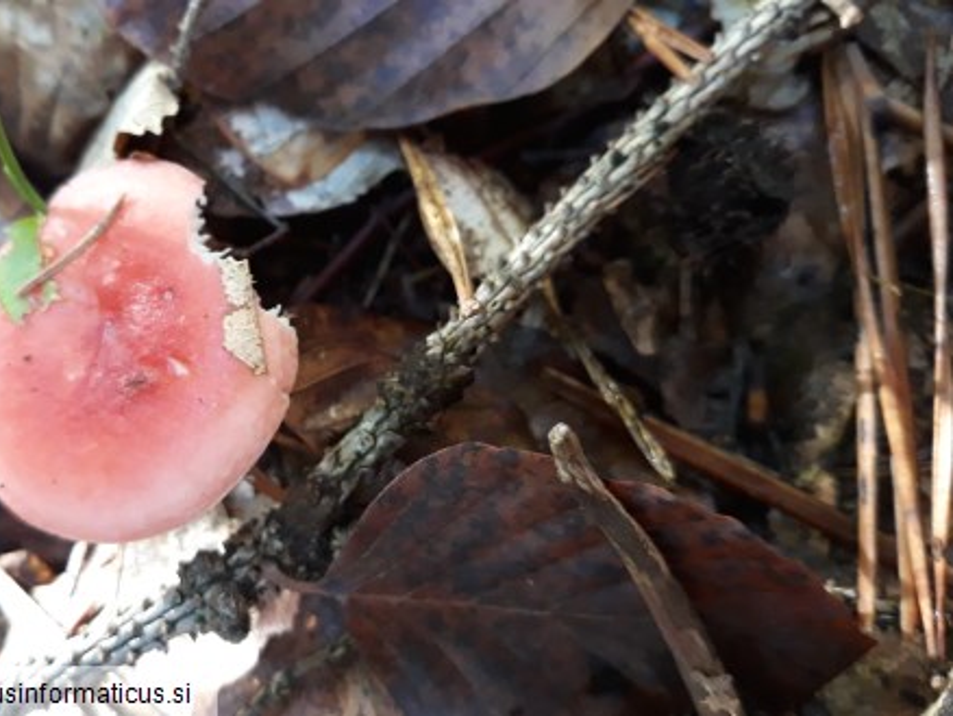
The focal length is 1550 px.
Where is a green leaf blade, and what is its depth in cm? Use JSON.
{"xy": [20, 270], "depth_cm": 19.0}
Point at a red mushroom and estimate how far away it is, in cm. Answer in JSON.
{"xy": [125, 368], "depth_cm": 18.8}
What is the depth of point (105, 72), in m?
0.231
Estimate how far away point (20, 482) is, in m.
0.189
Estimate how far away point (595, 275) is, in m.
0.218
